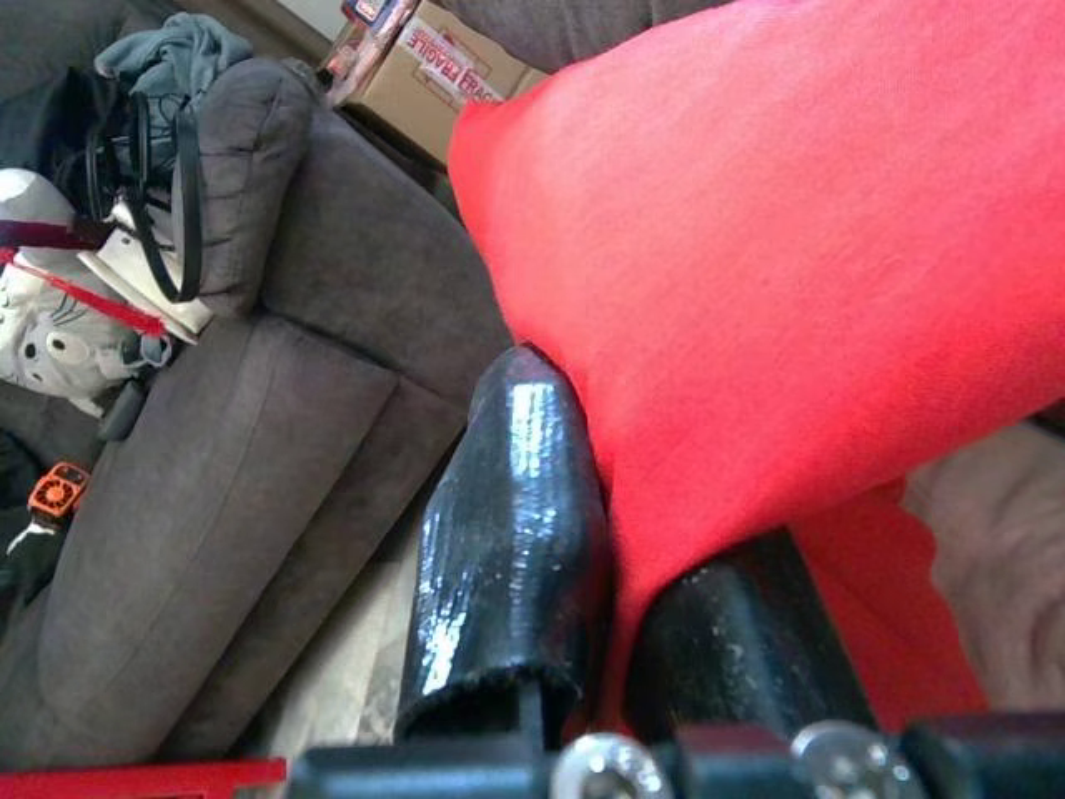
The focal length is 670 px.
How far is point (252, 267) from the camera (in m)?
0.76
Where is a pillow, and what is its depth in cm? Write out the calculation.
Location: (257, 109)
Edge pixels: (201, 288), (275, 61)
Size in the image = √((275 − 201)² + (288 − 61)²) = 239 px
Actual size ≈ 26.7 cm
Distance from the camera = focal length × actual size ÷ size in the image = 670 × 26.7 ÷ 239 = 74.8 cm
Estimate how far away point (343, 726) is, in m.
1.06
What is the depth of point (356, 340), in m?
0.86
